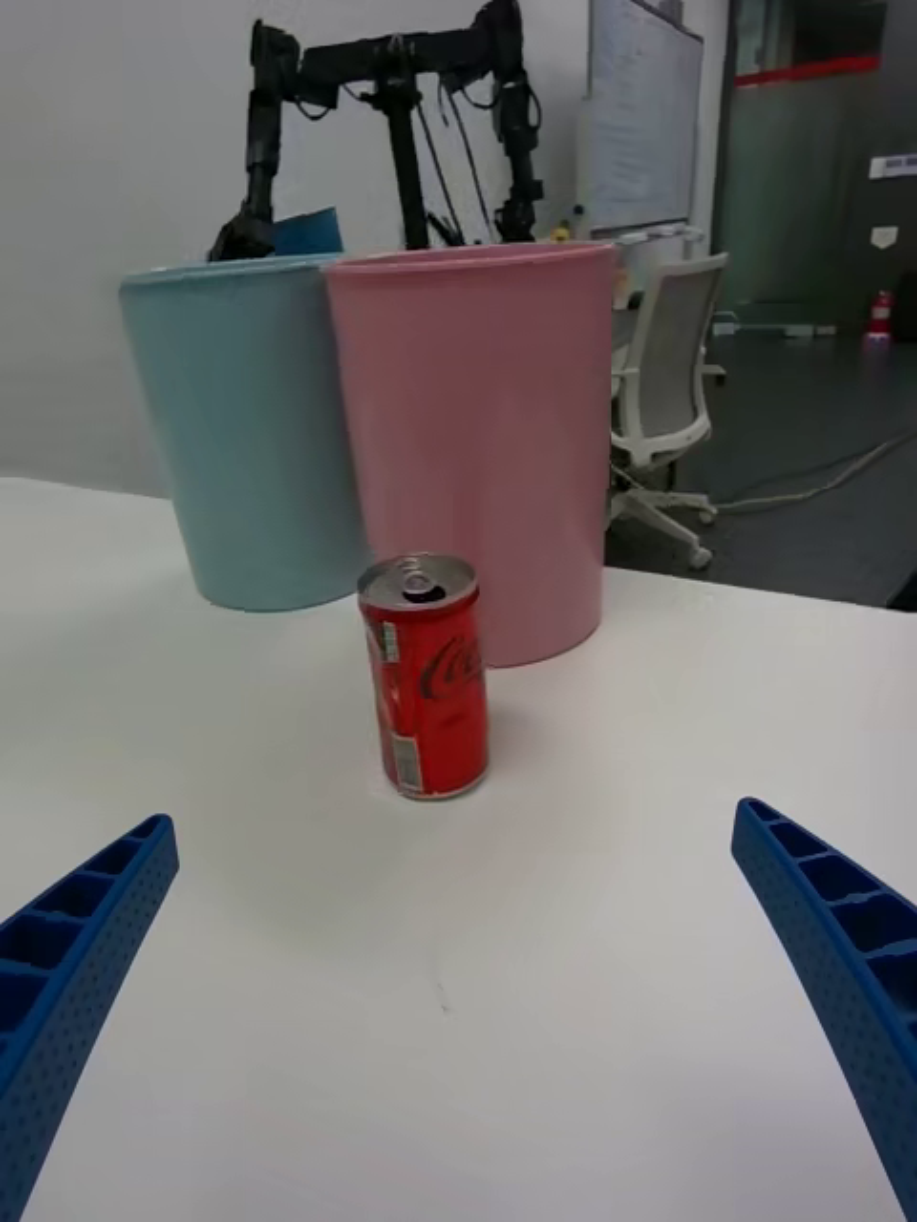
For a two-finger grasp, how wide is the can (centimetres)? Roughly is fine. 5 centimeters.
How long do you think the can is (centimetres)? Roughly is fine. 11 centimeters.
Give the depth of the can relative to the camera. I need it in centimetres. Roughly is fine. 32 centimeters.
